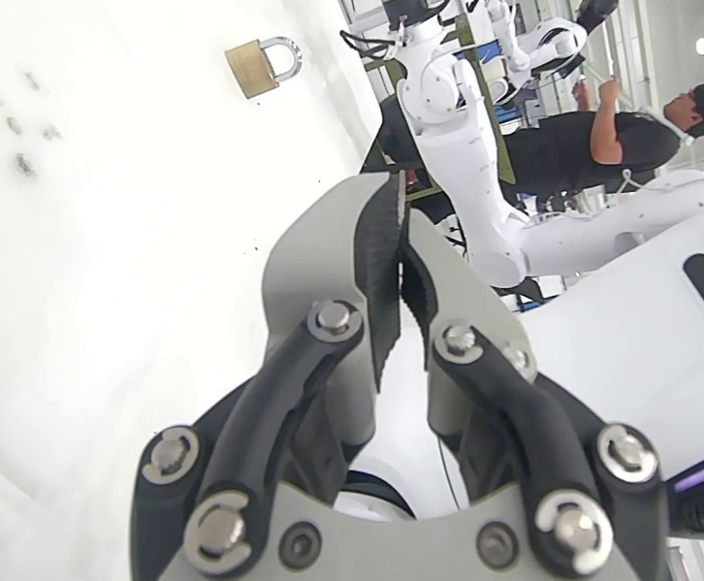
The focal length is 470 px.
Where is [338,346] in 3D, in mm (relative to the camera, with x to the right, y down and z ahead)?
(-2, 10, 91)

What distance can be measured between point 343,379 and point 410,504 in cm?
40.6

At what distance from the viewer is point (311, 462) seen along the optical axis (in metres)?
0.09

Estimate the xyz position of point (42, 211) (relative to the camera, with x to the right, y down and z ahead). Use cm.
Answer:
(-14.5, -3.7, 22.9)

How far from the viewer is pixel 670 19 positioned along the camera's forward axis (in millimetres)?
4315

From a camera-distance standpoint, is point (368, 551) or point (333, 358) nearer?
point (368, 551)

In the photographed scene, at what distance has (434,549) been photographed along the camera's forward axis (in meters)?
0.06

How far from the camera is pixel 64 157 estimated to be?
243 millimetres

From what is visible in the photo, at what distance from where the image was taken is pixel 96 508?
0.23m

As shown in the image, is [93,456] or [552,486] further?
[93,456]

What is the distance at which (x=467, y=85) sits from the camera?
58.1cm

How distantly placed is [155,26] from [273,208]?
0.17 metres

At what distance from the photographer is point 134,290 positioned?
0.890 ft

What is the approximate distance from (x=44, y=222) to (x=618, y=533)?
25.3cm

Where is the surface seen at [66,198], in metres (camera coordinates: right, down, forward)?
(-0.141, -0.046, 0.241)

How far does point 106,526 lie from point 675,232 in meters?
0.50

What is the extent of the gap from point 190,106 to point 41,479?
251mm

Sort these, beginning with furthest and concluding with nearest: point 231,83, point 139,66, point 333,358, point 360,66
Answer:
point 360,66 → point 231,83 → point 139,66 → point 333,358

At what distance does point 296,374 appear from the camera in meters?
0.09

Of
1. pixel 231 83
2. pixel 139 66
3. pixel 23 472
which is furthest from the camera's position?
pixel 231 83

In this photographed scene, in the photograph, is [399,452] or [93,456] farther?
[399,452]

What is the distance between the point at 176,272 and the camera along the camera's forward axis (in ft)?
0.99

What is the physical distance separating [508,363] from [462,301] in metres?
0.02
